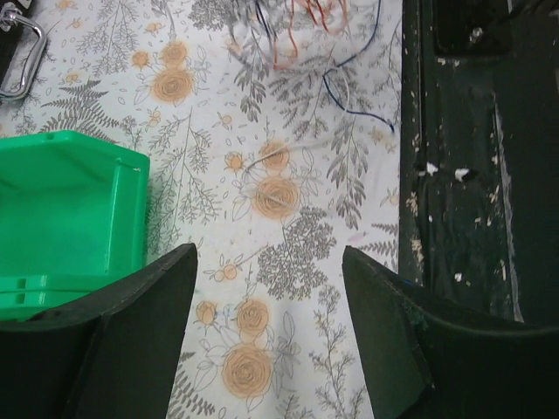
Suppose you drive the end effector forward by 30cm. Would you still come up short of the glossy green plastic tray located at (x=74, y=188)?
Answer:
No.
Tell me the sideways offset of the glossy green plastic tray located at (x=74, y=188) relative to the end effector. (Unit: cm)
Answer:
Left: 19.2cm.
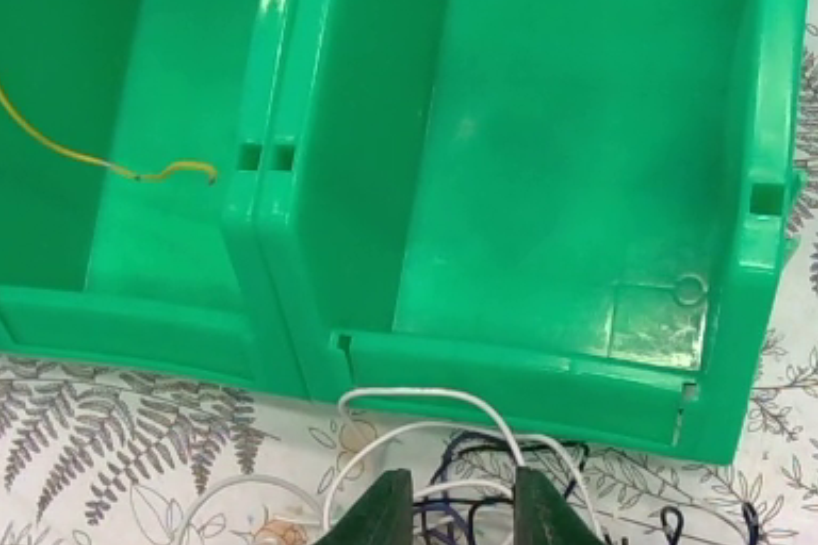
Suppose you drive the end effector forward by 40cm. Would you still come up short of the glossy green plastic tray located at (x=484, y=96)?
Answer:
No.
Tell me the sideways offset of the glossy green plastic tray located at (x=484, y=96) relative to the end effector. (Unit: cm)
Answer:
Right: 0.6cm.
